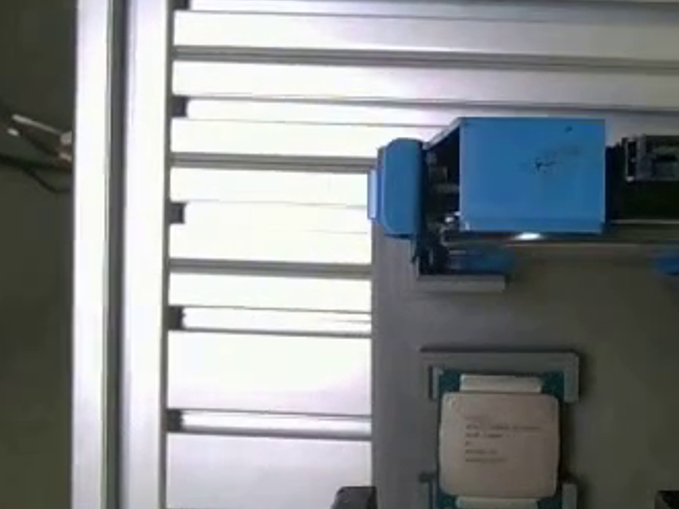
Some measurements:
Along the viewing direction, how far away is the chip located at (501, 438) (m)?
Its depth is about 0.278 m.
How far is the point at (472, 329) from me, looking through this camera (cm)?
I'd estimate 29.2 cm.
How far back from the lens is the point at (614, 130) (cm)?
Depth: 29.2 cm.
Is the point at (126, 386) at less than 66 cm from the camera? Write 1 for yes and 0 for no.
1
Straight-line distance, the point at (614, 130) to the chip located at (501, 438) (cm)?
About 12.1 cm.
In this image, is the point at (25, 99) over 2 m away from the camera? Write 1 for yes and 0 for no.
0
